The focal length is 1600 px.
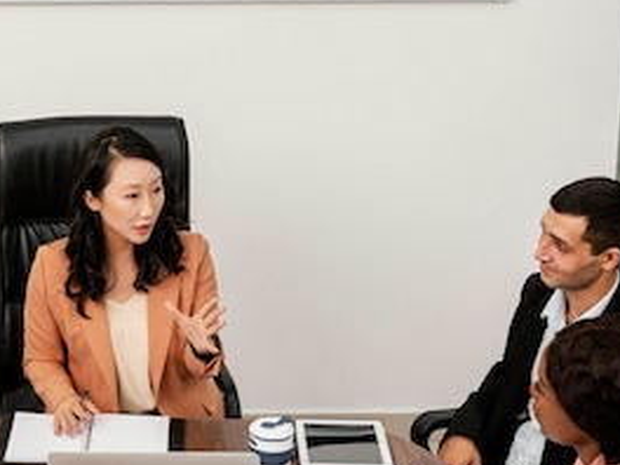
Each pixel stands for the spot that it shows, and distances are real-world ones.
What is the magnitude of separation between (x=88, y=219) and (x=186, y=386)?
45 centimetres

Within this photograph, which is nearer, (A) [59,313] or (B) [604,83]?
(A) [59,313]

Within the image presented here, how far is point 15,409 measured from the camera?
3.66 m

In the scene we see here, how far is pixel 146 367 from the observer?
3597 millimetres

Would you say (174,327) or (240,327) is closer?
(174,327)

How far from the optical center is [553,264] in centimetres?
346

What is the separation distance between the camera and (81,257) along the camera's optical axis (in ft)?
11.6

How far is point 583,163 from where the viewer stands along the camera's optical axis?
4.85 m

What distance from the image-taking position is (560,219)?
346 centimetres

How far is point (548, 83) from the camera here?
4786 mm

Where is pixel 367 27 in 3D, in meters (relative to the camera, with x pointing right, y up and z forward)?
(0.17, 0.60, 4.70)

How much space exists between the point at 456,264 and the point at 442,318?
18 centimetres

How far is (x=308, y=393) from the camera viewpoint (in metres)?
5.00

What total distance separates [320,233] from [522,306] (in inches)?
49.7

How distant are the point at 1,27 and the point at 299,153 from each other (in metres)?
0.94

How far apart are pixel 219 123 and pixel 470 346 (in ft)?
3.45

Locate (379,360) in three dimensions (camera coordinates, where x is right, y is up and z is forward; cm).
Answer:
(21, -40, 498)

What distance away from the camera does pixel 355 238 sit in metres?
4.87

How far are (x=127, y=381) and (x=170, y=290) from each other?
23 cm

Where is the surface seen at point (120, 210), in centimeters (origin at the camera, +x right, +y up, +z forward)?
(-41, 5, 348)

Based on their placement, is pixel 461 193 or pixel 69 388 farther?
pixel 461 193
